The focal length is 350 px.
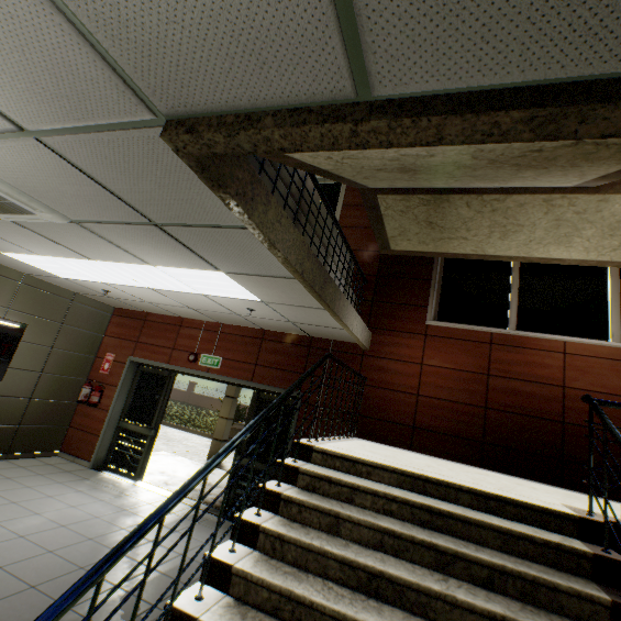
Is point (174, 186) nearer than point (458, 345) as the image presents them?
Yes

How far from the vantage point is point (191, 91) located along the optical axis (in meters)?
1.49

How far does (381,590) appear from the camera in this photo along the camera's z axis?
231cm

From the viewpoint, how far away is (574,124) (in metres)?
1.12

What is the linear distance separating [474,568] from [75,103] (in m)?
3.64

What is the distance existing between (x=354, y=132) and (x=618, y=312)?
5894mm

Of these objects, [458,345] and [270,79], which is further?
[458,345]

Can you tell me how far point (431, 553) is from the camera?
252cm

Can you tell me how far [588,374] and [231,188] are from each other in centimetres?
556

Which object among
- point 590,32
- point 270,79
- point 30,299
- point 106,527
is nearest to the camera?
point 590,32

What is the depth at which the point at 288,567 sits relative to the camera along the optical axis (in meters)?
2.48

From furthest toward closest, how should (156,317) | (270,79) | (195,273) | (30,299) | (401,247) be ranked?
1. (156,317)
2. (30,299)
3. (401,247)
4. (195,273)
5. (270,79)

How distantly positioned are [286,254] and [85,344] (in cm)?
701

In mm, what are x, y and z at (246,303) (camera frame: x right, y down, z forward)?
(-907, -105, 5111)

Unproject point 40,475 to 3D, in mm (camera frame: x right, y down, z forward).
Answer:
(-4651, 2832, 6354)

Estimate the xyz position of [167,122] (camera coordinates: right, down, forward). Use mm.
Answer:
(-689, -914, 1710)

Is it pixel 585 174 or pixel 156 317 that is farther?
pixel 156 317

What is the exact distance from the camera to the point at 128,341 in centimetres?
801

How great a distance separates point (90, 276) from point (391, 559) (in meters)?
5.58

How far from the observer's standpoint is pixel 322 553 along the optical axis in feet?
8.09

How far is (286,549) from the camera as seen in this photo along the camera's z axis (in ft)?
8.46

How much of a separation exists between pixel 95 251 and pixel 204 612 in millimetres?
3725

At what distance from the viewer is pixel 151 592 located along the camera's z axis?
12.2 ft
